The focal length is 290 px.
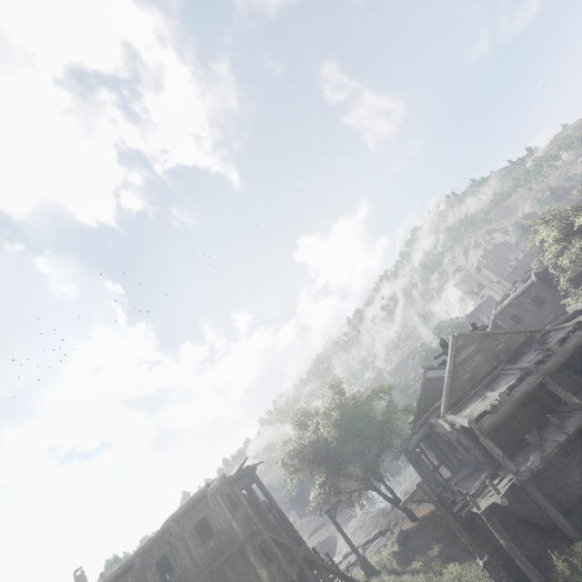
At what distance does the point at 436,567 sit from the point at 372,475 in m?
8.73

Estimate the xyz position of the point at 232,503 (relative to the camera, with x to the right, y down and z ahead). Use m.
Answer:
(-3.19, 11.56, 15.84)

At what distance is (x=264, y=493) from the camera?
65.9 feet

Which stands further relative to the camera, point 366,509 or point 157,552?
point 366,509

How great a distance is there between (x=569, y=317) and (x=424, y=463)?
520 inches

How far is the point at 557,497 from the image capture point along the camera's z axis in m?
14.2

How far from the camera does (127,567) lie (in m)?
14.1

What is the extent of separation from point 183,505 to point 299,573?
11915 mm

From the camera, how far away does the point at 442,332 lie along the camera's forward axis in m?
67.0

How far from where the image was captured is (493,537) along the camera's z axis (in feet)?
45.9

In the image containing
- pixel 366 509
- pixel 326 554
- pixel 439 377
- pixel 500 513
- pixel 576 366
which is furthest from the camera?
pixel 366 509

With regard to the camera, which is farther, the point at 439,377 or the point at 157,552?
the point at 439,377

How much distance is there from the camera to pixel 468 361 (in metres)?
18.2

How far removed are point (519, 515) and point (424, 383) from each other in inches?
450

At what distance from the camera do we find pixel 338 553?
105 ft

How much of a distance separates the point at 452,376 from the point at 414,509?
18.5 meters

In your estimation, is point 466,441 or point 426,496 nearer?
point 426,496

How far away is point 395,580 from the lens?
58.8 feet

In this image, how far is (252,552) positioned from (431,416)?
15.1 meters

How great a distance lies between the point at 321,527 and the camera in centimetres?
5094

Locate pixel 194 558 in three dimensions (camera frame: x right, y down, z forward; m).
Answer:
(-4.59, 12.68, 13.78)

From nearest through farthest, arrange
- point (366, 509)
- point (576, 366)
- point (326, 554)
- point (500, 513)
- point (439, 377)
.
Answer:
point (500, 513), point (576, 366), point (326, 554), point (439, 377), point (366, 509)

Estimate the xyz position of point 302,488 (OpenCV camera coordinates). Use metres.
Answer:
(2.35, 40.87, 60.12)
